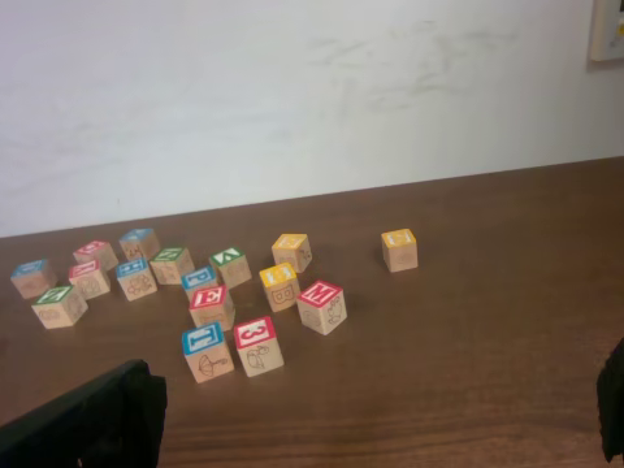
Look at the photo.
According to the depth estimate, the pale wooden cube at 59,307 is 41.1 centimeters from the camera.
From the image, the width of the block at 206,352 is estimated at 3.1 centimeters.
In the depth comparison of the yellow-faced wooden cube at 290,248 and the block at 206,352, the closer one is the block.
